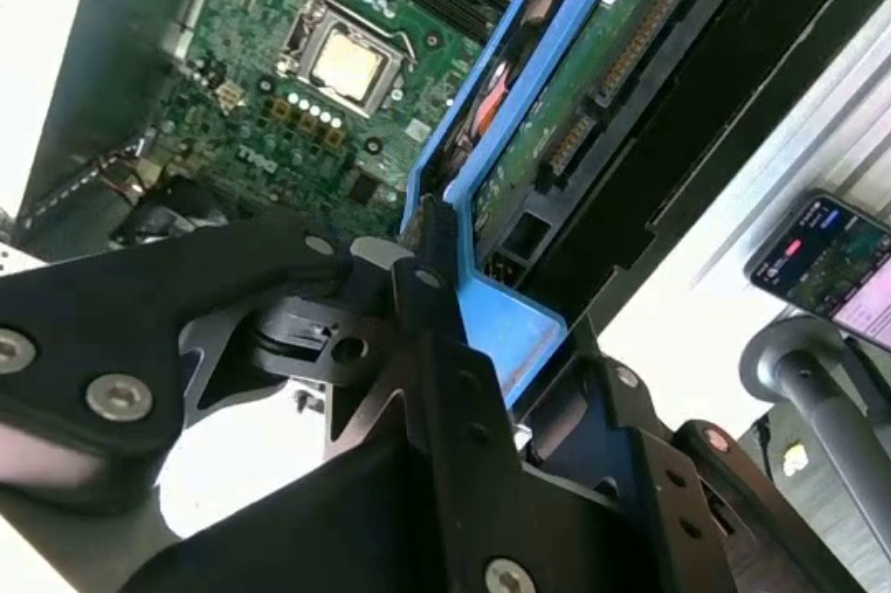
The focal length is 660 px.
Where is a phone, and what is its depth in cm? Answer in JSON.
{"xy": [833, 263], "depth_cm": 46.6}
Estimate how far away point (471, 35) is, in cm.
38.0
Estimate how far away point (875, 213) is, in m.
0.461
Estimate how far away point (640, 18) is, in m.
0.118
